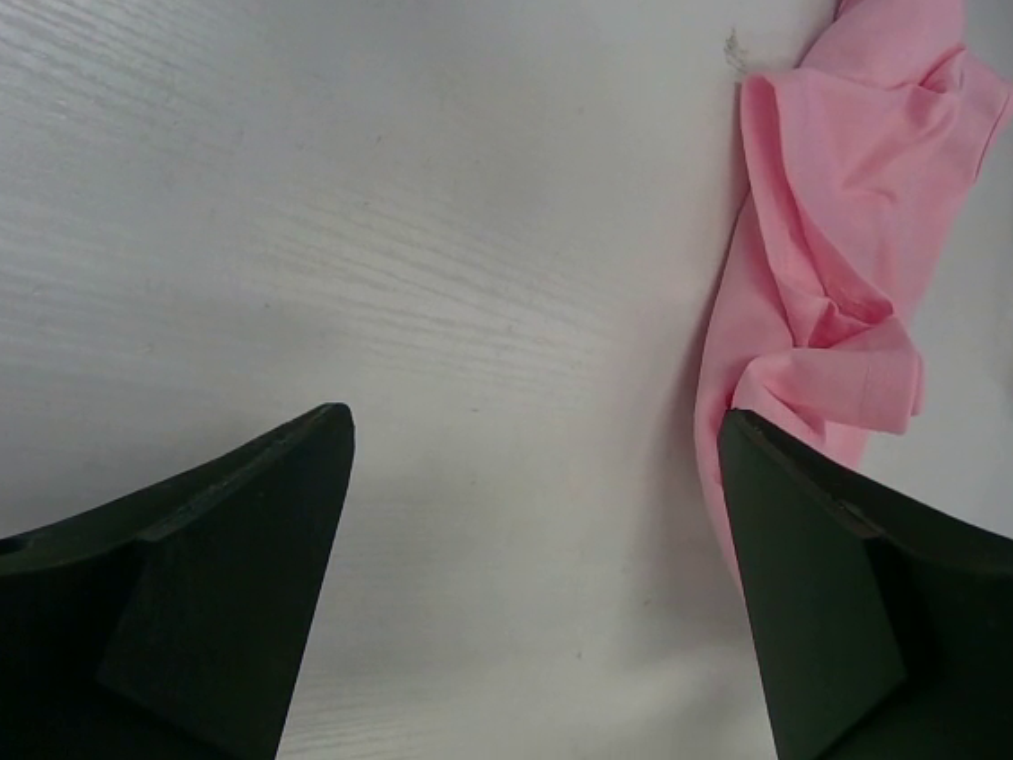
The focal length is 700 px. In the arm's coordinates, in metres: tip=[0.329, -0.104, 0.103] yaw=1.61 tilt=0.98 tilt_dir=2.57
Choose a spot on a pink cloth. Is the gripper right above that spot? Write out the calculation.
Pink cloth: pixel (866, 141)
Spot straight below the gripper: (359, 367)
Error right in the picture ≈ 0.243 m
Error up in the picture ≈ 0.088 m
Picture right, in the arm's axes = (cos(yaw), sin(yaw)) = (cos(1.61), sin(1.61)) = (-0.039, 0.999)
Picture up, in the arm's axes = (-sin(yaw), cos(yaw)) = (-0.999, -0.039)
Move = error right × picture right + error up × picture up = 0.243 × (-0.039, 0.999) + 0.088 × (-0.999, -0.039) = (-0.097, 0.239) m
Goal = tip + move = (0.329, -0.104) + (-0.097, 0.239) = (0.232, 0.135) m
Length of the move = √((-0.097)² + 0.239²) = 0.258 m
Lined up (within 0.02 m)? 0.258 ≥ 0.02, so no
